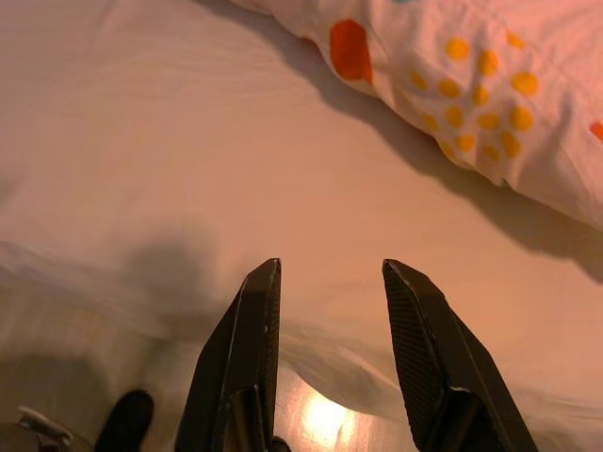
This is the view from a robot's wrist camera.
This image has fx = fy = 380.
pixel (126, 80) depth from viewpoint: 0.401 metres.
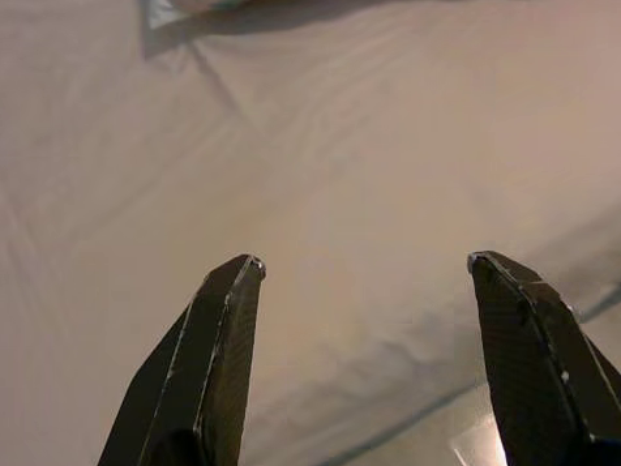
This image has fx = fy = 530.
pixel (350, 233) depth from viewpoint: 0.444 metres.
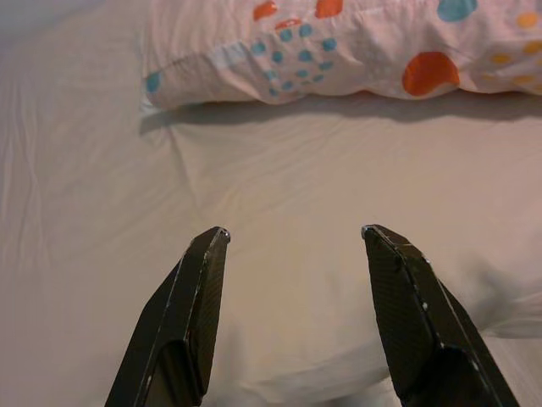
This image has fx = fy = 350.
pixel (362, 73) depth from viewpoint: 0.368 metres.
